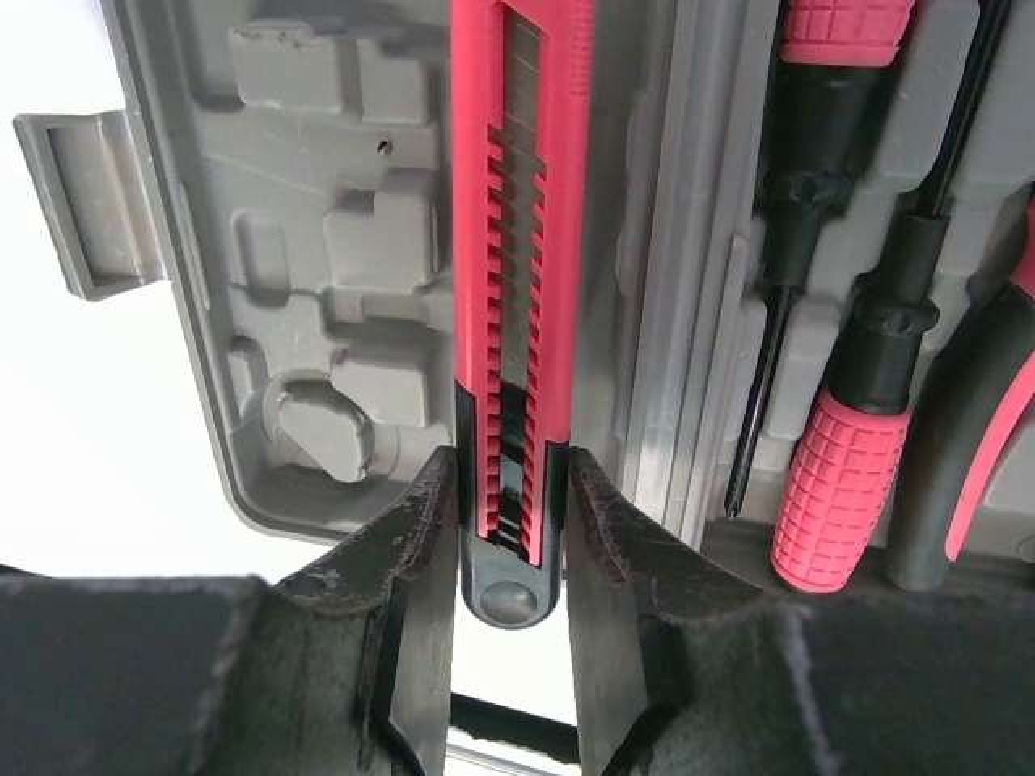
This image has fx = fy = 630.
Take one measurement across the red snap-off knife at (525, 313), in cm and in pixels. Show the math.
Physical span ≈ 2.2 cm
Edge pixels: (456, 313), (574, 313)
Apparent span = 574 − 456 = 118 px
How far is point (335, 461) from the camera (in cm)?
19.0
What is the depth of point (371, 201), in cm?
14.9
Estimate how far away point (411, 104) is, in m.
0.135
